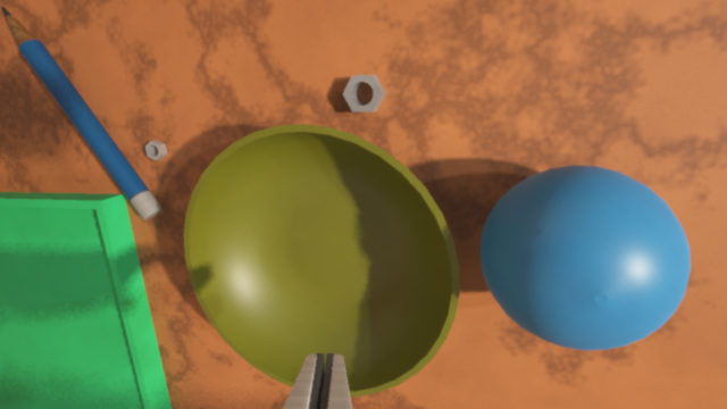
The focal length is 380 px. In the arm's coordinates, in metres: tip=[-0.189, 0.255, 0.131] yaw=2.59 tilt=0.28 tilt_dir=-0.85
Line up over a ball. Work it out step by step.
Ball: at (585, 257)
Where the gripper would land: (387, 249)
Error right in the image ≈ 0.070 m
Error up in the image ≈ 0.030 m (as if seen from straight overhead; perspective puts the point's pixel below the landing spot)
Image right, in the arm's axes = (cos(yaw), sin(yaw)) = (cos(2.59), sin(2.59)) = (-0.852, 0.524)
Image up, in the arm's axes = (-sin(yaw), cos(yaw)) = (-0.524, -0.852)
Move = error right × image right + error up × image up = 0.070 × (-0.852, 0.524) + 0.030 × (-0.524, -0.852) = (-0.075, 0.011) m
Goal = tip + move = (-0.189, 0.255) + (-0.075, 0.011) = (-0.264, 0.266) m
Distance to move = √((-0.075)² + 0.011²) = 0.076 m
Lined up before the move (within 0.02 m)? 0.076 ≥ 0.02, so no
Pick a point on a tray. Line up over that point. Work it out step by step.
Tray: at (74, 307)
Where the gripper would land: (387, 249)
Error right in the image ≈ -0.225 m
Error up in the image ≈ -0.073 m
Image right, in the arm's axes = (cos(yaw), sin(yaw)) = (cos(2.59), sin(2.59)) = (-0.852, 0.524)
Image up, in the arm's axes = (-sin(yaw), cos(yaw)) = (-0.524, -0.852)
Move = error right × image right + error up × image up = -0.225 × (-0.852, 0.524) + (-0.073) × (-0.524, -0.852) = (0.230, -0.056) m
Goal = tip + move = (-0.189, 0.255) + (0.230, -0.056) = (0.041, 0.199) m
Distance to move = √(0.230² + (-0.056)²) = 0.237 m
Lined up before the move (within 0.02 m)? 0.237 ≥ 0.02, so no
